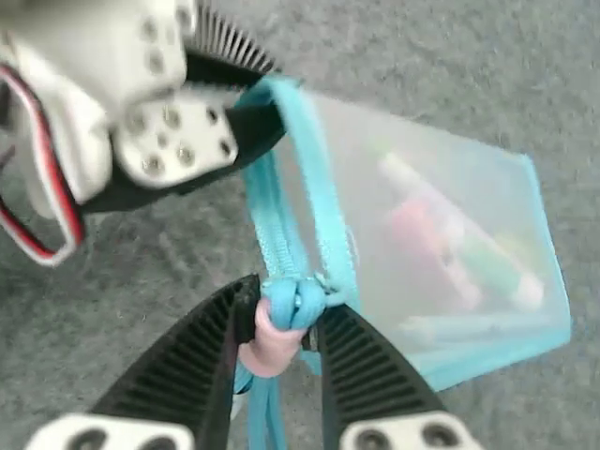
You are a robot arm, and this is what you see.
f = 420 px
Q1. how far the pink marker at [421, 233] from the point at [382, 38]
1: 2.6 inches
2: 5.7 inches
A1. 2

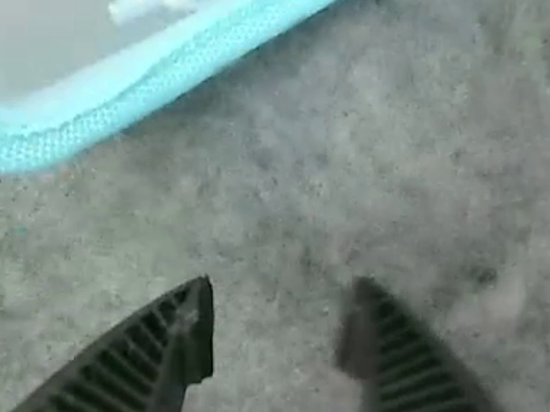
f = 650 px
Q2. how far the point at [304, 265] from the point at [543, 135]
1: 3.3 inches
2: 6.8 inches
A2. 1

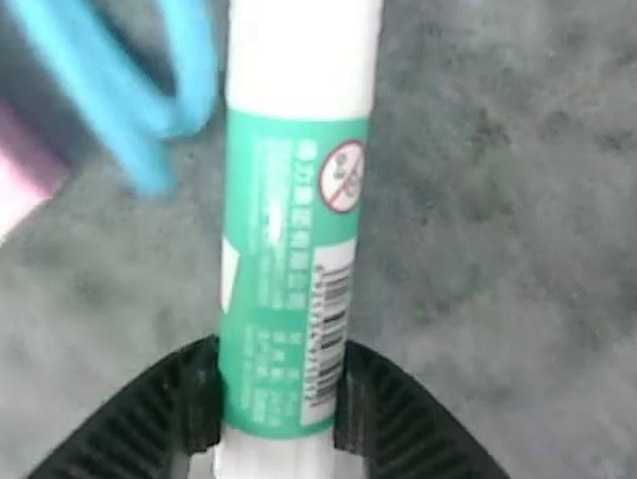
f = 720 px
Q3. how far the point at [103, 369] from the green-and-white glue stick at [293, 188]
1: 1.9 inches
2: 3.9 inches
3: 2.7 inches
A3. 3

